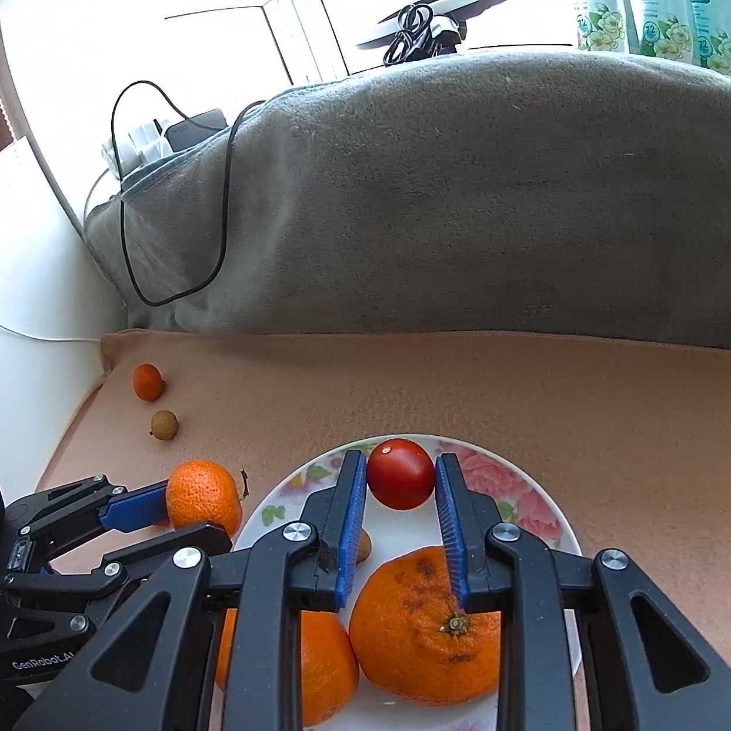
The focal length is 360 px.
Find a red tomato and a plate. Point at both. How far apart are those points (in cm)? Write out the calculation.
Red tomato: pixel (400, 481), depth ≈ 11.4 cm
Plate: pixel (512, 488), depth ≈ 15.9 cm
Gap across the image ≈ 5.7 cm
Depth gap = 15.9 - 11.4 = 4.5 cm
Total distance = sqrt(gap across the image^2 + depth gap^2) = sqrt(5.7^2 + 4.5^2) = 7.3 cm
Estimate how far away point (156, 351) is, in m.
0.393
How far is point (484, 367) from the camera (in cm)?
23.3
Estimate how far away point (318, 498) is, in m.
0.093
